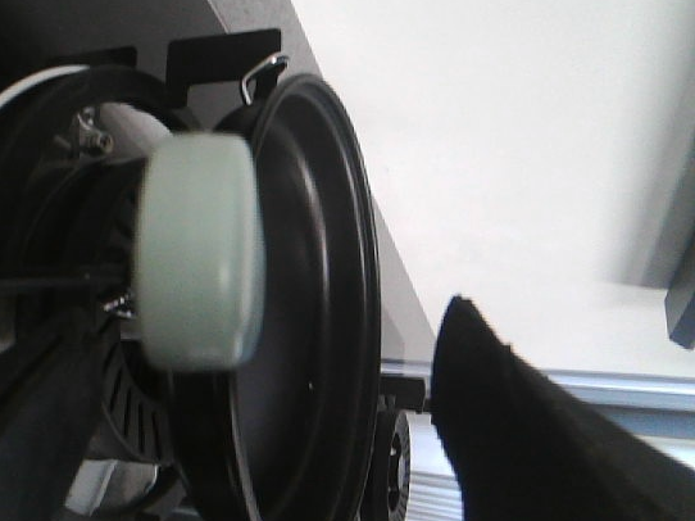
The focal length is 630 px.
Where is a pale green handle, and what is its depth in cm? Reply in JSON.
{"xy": [200, 247], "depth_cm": 11.0}
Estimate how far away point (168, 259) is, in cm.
11.0
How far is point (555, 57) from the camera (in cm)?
45.6
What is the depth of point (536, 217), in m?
0.667
